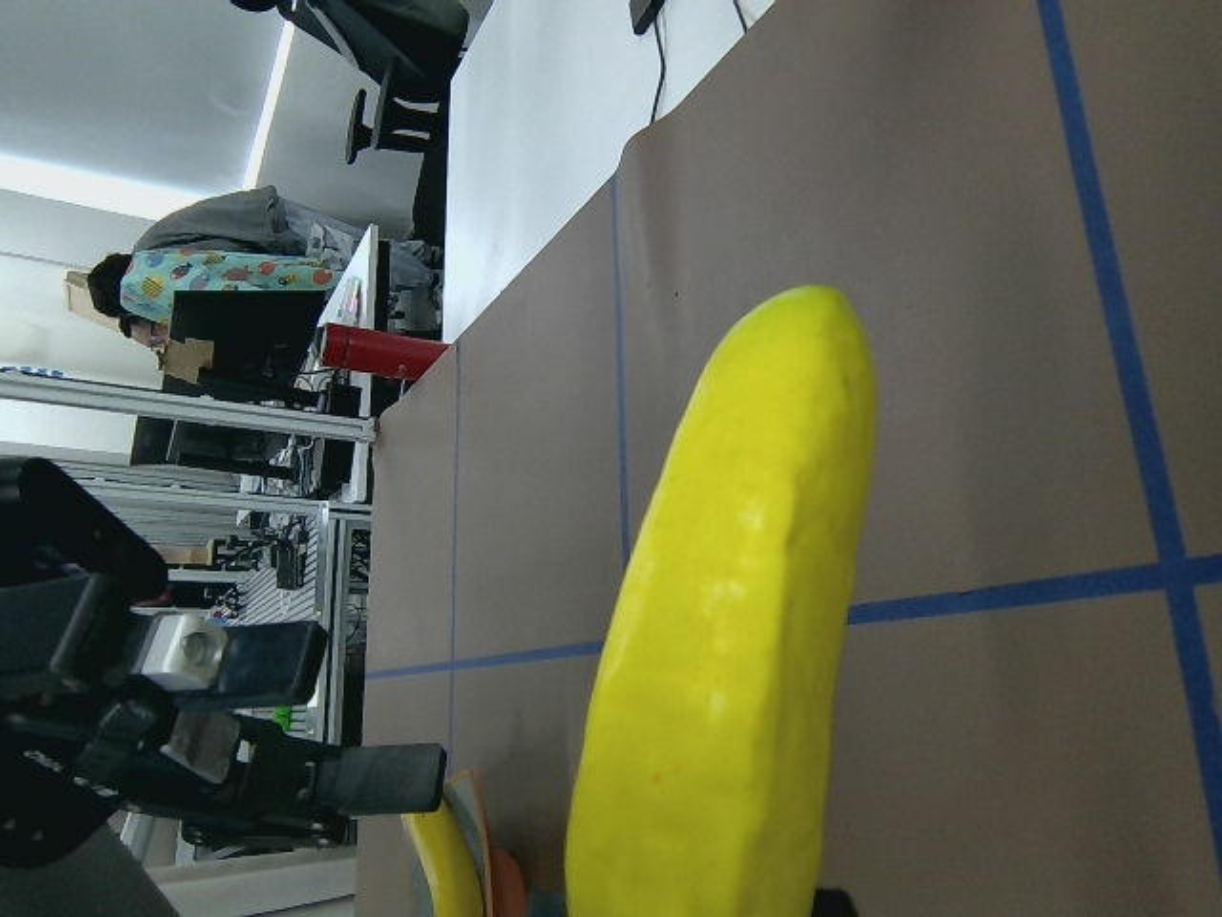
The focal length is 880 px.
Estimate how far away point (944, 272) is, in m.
0.435
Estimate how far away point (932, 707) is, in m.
0.414
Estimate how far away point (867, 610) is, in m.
0.457
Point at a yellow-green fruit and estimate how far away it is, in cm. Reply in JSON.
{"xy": [701, 778], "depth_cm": 12.2}
